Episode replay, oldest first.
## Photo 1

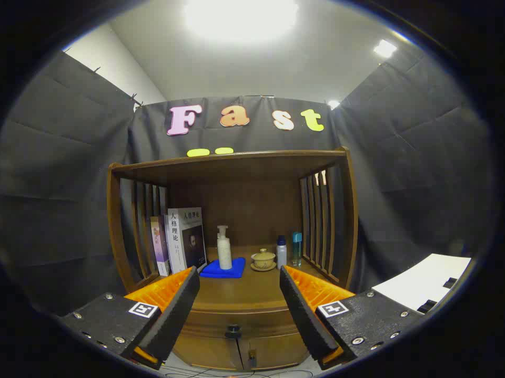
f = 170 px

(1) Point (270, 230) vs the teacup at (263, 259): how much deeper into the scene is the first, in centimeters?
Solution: 14.2
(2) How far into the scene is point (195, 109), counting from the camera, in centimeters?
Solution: 122.9
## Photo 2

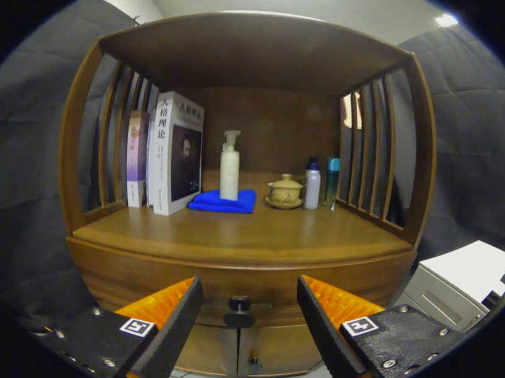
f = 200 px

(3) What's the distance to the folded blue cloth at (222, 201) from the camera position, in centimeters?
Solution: 42.0
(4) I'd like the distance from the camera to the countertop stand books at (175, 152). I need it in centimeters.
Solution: 36.5
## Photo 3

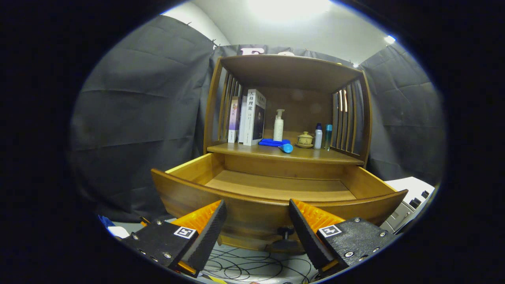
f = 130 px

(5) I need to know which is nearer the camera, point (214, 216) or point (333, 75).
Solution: point (214, 216)
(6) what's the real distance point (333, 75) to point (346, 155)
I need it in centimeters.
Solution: 38.2
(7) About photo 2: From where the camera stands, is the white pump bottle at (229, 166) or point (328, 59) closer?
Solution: point (328, 59)
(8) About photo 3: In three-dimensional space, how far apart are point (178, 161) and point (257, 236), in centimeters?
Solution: 95.1
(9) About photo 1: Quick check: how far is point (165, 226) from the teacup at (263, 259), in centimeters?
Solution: 33.6
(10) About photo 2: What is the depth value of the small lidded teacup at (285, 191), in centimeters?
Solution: 44.4
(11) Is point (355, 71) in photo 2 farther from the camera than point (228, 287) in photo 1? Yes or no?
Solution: no
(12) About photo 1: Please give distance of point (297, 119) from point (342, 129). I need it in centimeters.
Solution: 42.1
